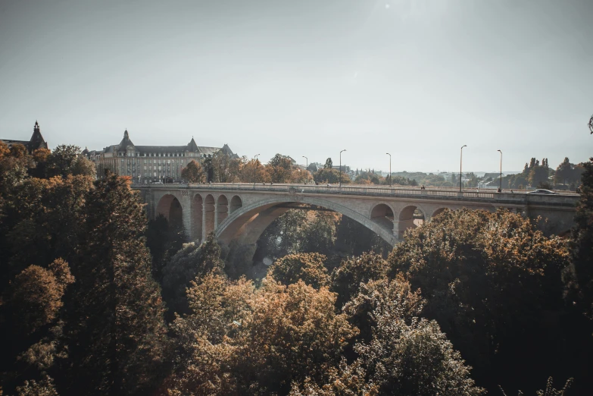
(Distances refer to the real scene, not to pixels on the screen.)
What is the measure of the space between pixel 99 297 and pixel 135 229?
5178 millimetres

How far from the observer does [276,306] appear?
56.7ft

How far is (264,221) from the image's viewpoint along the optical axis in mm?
55094

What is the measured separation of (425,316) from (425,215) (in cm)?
1111

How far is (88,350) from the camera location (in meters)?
21.9

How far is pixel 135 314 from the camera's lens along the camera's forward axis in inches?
931

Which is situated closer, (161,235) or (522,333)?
(522,333)

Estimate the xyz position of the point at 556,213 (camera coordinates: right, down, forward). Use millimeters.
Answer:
(15599, 932, 22344)

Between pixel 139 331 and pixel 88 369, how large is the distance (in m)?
3.29

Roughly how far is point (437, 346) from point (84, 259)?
21.3m

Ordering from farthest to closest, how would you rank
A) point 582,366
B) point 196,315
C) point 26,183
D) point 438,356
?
point 26,183 → point 196,315 → point 582,366 → point 438,356

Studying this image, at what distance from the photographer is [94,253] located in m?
24.0

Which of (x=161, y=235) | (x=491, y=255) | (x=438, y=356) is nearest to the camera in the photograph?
(x=438, y=356)

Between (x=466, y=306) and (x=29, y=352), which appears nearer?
(x=466, y=306)

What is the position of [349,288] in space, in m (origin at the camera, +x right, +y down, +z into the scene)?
(3.49, 5.96, 24.50)

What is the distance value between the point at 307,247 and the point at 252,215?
13.3 metres

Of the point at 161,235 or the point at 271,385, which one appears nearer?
the point at 271,385

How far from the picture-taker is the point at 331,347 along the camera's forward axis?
1591cm

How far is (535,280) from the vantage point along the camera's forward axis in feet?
58.9

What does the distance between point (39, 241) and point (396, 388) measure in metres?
33.7

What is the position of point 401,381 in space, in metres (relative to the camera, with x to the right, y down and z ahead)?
(3.65, 6.39, 13.00)

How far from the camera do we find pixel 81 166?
168 feet

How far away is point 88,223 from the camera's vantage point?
24406 mm
